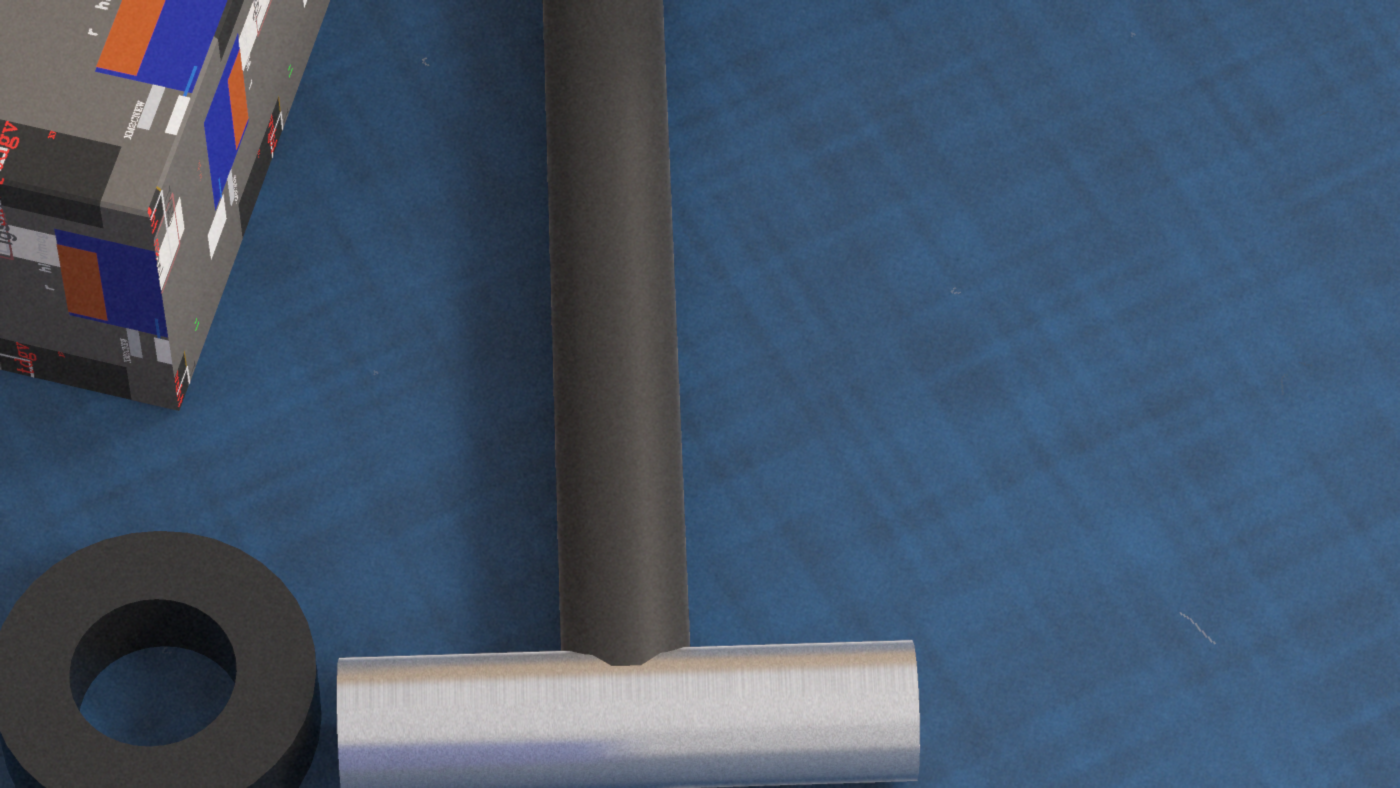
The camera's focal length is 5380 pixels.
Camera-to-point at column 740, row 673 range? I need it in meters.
The distance between the lens and the point at column 740, row 673 is 1.021 m.
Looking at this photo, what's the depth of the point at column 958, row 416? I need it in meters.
From where the picture was taken, the point at column 958, row 416 is about 1.082 m away.
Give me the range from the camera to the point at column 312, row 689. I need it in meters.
The point at column 312, row 689 has a depth from the camera of 1.027 m.
